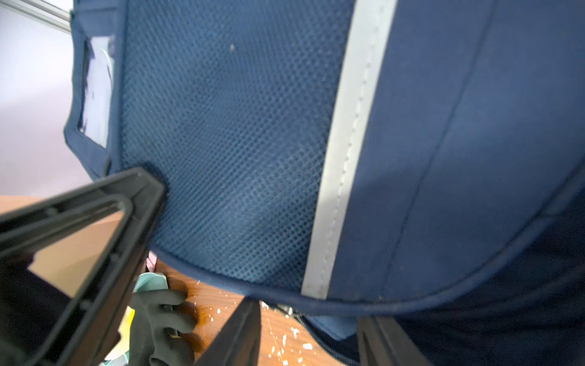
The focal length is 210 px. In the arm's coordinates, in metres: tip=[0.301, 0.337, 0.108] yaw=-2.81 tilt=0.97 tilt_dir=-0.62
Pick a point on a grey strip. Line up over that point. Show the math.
Grey strip: pixel (348, 142)
Where the gripper would land: (294, 297)
Offset right in the picture ≈ 0.045 m
Offset up in the picture ≈ 0.048 m
Picture right, in the arm's axes = (cos(yaw), sin(yaw)) = (cos(-2.81), sin(-2.81)) = (-0.946, -0.326)
Picture up, in the arm's axes = (-sin(yaw), cos(yaw)) = (0.326, -0.946)
Move = offset right × picture right + offset up × picture up = 0.045 × (-0.946, -0.326) + 0.048 × (0.326, -0.946) = (-0.027, -0.060) m
New position = tip + move = (0.301, 0.337) + (-0.027, -0.060) = (0.274, 0.277) m
Length of the move = √((-0.027)² + (-0.060)²) = 0.066 m
Lined up already (within 0.02 m)? 0.066 ≥ 0.02, so no
